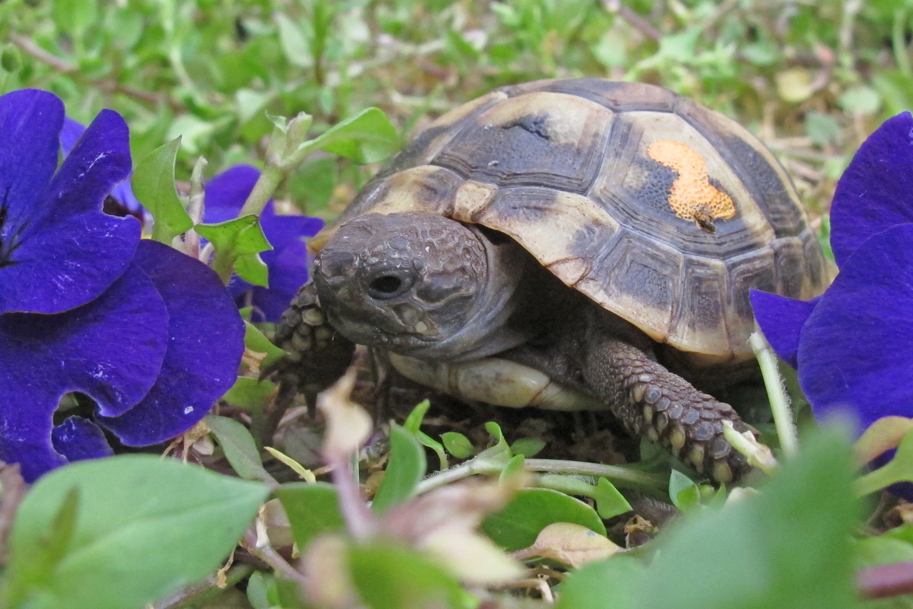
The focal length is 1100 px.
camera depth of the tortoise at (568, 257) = 0.17 m
